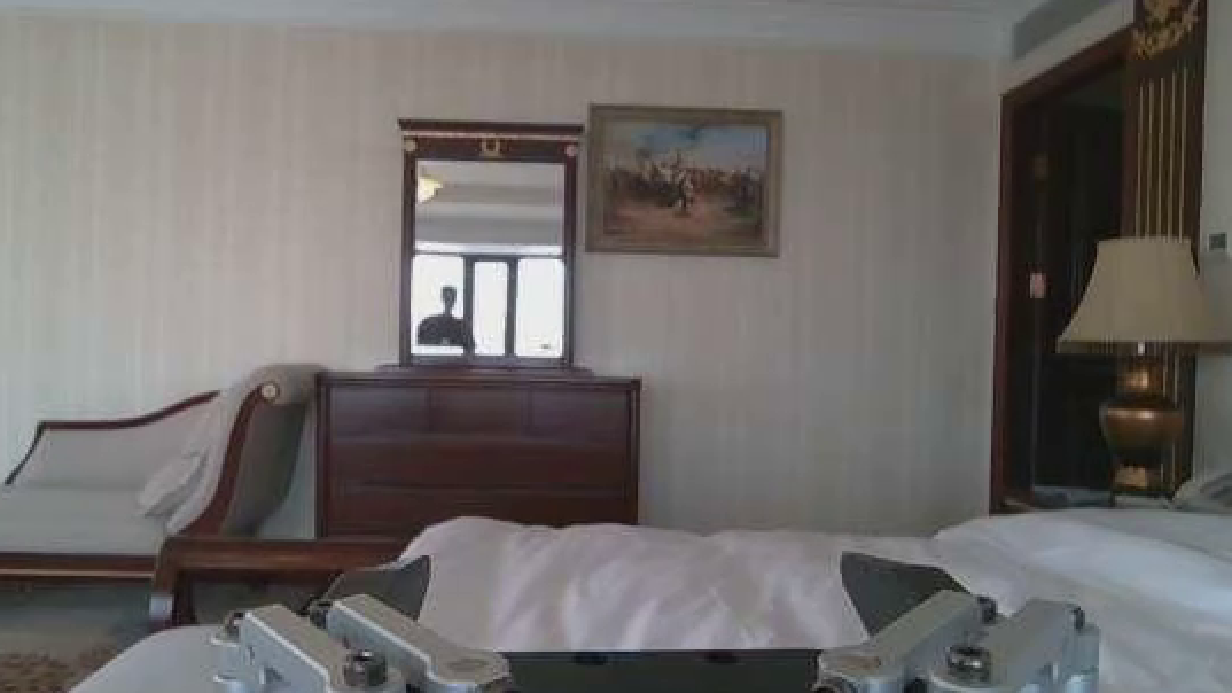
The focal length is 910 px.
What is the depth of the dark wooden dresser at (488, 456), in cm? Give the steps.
Actual size ≈ 113.9 cm
Opposite edges: (317, 456), (636, 456)
Apparent size = 636 - 317 = 319 px
Distance = focal length · actual size / apparent size = 910 · 113.9 / 319 = 324.9 cm
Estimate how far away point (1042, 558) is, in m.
1.563
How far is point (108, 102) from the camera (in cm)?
363.3
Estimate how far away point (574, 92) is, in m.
3.752
